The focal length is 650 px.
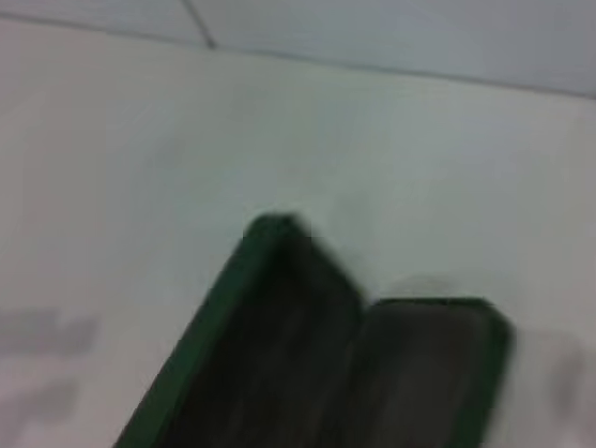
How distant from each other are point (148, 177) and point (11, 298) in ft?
0.345

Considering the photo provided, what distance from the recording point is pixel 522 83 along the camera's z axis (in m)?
0.321

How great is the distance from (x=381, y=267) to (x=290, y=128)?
0.117 meters

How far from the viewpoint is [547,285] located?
0.273 m

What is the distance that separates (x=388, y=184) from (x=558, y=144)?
0.083 m

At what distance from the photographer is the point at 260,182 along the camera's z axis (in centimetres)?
36.6

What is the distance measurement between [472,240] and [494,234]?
10mm

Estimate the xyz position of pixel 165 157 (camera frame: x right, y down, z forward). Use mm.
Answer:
(-84, -42, 414)

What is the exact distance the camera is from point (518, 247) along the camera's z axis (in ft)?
0.935

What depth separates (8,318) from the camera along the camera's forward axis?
1.234 ft

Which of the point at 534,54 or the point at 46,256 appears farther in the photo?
the point at 46,256

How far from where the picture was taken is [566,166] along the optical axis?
0.300 metres

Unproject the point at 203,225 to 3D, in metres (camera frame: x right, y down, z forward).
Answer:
(-0.053, 0.001, 0.367)

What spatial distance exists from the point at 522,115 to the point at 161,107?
241 millimetres

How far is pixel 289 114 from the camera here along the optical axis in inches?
15.27

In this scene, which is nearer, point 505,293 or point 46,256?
point 505,293

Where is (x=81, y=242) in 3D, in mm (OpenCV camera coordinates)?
(-129, 11, 395)

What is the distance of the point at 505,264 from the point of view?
0.282m

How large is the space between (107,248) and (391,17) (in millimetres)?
205

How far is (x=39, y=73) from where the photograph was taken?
52.5 centimetres

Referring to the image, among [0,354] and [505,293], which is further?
[0,354]
